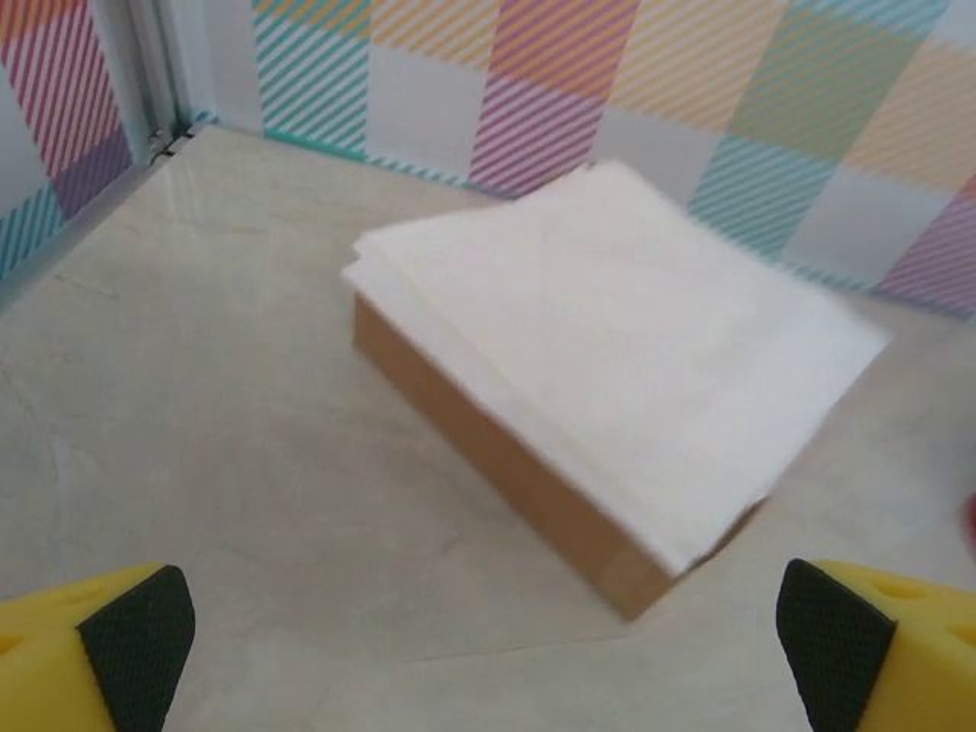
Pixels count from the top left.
Sliding the white napkins at [610, 336] over to the brown box at [488, 458] would move it in the image in this vertical direction: down.
Horizontal side of the white napkins at [610, 336] where the fingertips appear: left
